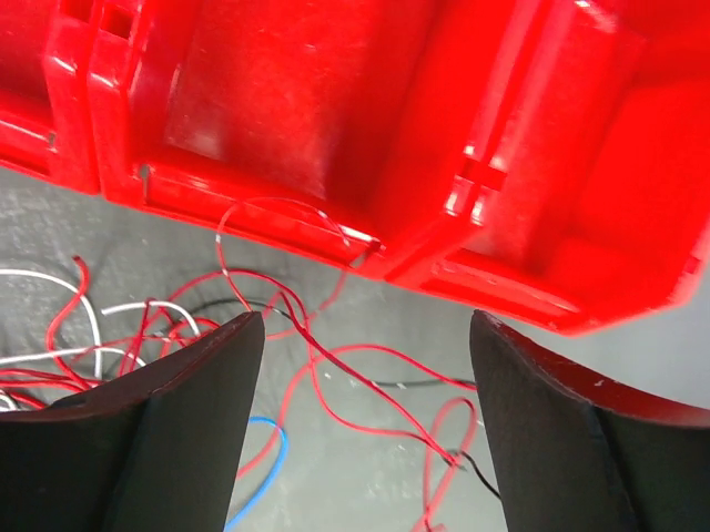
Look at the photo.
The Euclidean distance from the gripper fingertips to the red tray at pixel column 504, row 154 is 75 mm.
